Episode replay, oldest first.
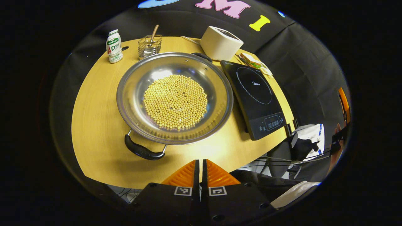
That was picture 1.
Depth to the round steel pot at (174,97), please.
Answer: 26.3 cm
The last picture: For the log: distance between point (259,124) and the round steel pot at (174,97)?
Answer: 26.4 cm
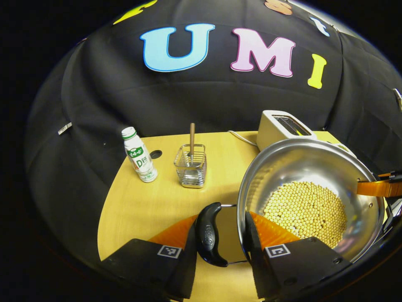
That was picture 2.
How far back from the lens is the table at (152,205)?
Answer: 33.2 cm
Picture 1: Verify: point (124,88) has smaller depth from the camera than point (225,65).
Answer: yes
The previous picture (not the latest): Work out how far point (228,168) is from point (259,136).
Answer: 13.7 cm
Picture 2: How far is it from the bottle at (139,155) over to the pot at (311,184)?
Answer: 41.2 cm
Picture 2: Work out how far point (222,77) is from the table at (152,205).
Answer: 64.4 cm
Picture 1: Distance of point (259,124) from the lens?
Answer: 26.9 cm
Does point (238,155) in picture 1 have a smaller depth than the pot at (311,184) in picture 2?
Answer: no
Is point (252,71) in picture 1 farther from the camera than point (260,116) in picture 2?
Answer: no
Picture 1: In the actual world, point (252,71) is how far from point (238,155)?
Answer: 40.4 cm
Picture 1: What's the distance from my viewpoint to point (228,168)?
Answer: 24.6 cm
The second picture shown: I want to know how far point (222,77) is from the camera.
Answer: 54.5 cm
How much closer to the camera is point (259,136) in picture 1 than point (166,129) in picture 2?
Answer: 43.5 cm
